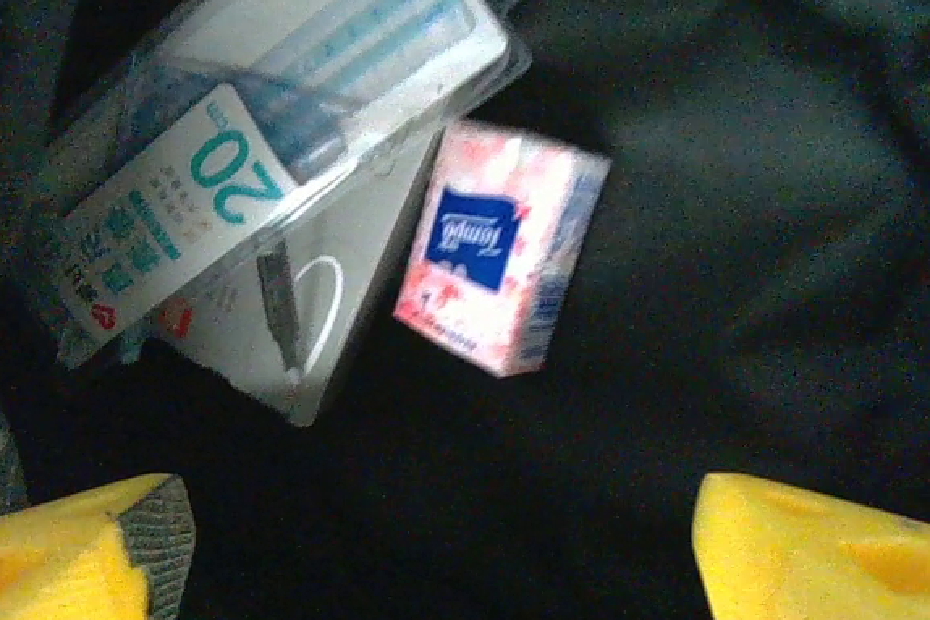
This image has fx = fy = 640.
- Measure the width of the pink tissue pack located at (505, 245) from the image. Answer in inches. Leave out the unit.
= 2.1
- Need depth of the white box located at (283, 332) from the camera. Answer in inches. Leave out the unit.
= 9.9
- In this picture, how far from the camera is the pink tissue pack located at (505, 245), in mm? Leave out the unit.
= 208
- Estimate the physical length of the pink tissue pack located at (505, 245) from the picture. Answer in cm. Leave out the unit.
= 7.7
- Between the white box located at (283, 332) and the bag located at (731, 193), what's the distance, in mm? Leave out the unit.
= 169
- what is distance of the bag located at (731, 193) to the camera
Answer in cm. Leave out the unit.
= 19.1
